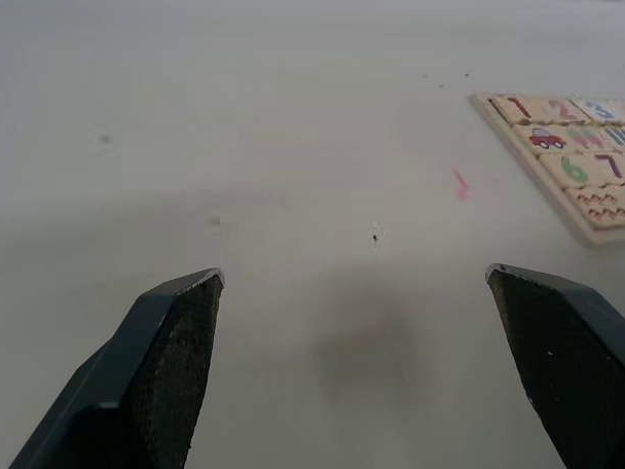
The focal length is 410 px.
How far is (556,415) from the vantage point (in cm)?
7.3

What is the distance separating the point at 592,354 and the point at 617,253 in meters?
0.18

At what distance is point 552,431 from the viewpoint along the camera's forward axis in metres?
0.07

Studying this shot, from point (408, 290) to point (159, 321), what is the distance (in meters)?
0.12

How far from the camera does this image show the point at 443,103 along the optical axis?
0.853 feet

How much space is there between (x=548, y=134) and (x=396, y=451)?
0.22 meters

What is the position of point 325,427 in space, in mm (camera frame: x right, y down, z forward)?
(4, 59, 124)

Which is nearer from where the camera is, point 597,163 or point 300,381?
point 300,381

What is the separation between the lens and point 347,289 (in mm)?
158

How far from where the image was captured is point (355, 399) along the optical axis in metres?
0.13

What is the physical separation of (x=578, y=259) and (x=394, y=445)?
141 millimetres

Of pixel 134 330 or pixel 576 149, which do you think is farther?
pixel 576 149

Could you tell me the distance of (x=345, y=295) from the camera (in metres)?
0.16

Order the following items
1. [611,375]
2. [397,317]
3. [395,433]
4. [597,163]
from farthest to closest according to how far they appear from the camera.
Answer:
[597,163] → [397,317] → [395,433] → [611,375]

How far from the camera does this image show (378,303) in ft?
0.51

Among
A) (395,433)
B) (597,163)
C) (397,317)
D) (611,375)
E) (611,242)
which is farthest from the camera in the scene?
(597,163)

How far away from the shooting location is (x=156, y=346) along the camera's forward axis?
0.06 meters

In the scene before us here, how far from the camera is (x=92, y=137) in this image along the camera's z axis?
179 millimetres

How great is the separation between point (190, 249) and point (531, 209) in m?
0.18

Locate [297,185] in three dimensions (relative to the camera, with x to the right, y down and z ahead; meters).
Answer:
(-0.007, -0.022, 0.187)

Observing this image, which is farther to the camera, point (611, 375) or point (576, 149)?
point (576, 149)

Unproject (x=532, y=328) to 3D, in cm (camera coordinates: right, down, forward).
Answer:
(4.5, 1.9, 8.1)

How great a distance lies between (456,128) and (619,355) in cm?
20.9
